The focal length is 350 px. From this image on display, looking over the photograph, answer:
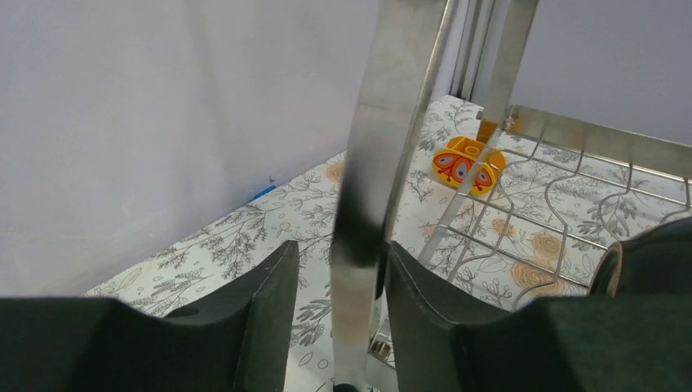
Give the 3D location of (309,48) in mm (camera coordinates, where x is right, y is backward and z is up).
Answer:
(-35, -319, 138)

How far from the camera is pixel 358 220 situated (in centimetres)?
11.5

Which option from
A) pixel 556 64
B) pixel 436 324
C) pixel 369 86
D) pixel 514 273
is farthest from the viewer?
pixel 556 64

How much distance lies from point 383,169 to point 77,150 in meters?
0.216

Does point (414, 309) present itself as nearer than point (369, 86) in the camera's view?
Yes

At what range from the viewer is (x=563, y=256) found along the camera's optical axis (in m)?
0.287

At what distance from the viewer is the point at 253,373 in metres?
0.070

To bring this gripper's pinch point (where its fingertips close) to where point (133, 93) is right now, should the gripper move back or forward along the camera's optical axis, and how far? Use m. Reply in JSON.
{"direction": "forward", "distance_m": 0.080}

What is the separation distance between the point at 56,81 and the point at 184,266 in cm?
14.8

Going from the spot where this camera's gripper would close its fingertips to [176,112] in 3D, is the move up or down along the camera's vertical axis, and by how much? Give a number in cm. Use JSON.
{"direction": "up", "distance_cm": 8.3}

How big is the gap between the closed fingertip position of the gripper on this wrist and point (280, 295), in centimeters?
5.5

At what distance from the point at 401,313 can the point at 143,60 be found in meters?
0.230

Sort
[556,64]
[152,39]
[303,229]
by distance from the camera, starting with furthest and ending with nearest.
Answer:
1. [556,64]
2. [303,229]
3. [152,39]

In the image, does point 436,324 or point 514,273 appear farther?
point 514,273

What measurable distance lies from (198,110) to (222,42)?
53 mm

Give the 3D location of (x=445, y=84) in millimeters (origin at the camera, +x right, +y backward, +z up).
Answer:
(150, -534, 176)

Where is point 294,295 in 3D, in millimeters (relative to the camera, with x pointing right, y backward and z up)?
(-19, -125, -34)

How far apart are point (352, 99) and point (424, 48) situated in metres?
0.306

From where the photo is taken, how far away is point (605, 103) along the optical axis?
45.0 centimetres

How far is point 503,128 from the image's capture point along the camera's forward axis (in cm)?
33.8

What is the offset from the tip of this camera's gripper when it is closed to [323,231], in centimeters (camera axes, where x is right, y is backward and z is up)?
(-1.9, -15.8, -0.9)

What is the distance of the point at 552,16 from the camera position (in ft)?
1.474

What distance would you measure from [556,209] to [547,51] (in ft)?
0.860

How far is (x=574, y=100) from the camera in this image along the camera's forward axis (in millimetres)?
473

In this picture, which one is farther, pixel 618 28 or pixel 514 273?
pixel 618 28

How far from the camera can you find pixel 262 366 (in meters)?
0.077

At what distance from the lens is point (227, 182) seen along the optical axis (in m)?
0.320
